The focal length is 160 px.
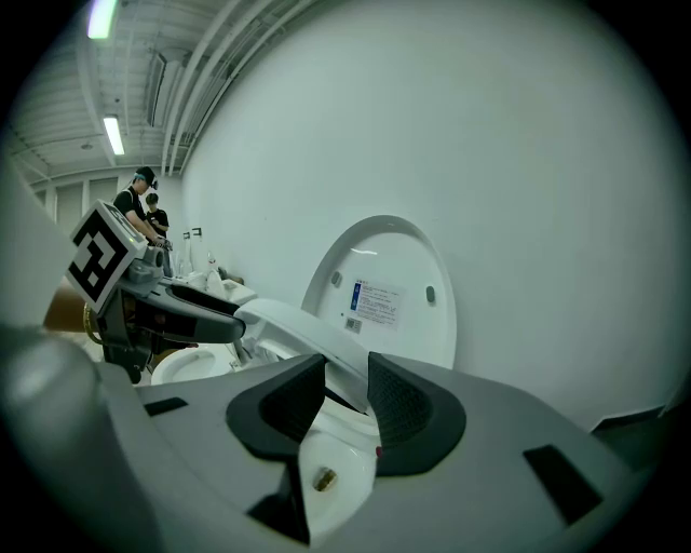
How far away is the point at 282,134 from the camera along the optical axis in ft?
2.093

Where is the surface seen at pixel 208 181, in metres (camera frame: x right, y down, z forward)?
(-1.459, -0.994, 1.301)

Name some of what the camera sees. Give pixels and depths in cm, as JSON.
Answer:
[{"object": "seat", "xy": [292, 324], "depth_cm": 12.0}]

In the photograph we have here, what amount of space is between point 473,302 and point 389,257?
268mm

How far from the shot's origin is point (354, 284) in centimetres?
46.4

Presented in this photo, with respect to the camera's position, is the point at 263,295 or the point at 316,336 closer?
the point at 316,336

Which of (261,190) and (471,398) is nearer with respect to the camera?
(471,398)

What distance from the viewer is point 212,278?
0.665 m

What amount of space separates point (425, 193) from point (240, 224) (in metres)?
1.103

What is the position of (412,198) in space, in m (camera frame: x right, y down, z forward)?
(0.192, -0.216, 0.417)

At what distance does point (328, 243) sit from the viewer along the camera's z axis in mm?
600

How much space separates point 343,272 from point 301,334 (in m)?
0.366

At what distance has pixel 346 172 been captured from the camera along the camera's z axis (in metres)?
0.510

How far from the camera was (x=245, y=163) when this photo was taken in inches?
33.54

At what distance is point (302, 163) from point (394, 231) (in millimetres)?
508

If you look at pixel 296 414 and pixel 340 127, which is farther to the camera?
pixel 340 127

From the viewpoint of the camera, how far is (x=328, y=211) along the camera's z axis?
1.889 feet

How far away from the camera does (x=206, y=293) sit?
0.180 m
